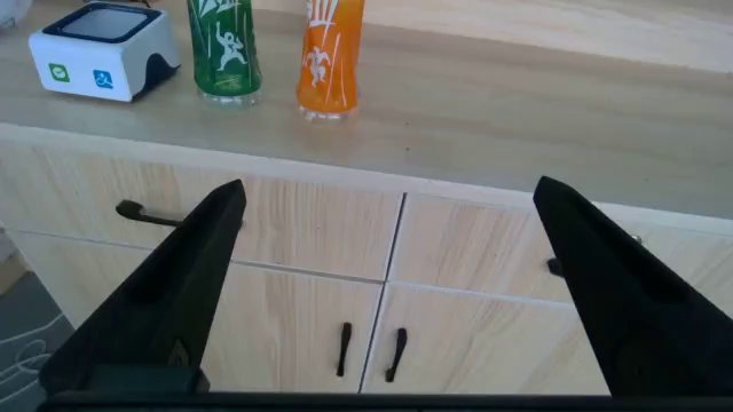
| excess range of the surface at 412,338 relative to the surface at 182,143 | 17.3 cm |
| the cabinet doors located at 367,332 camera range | 53.3 cm |
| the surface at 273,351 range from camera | 60.4 cm |
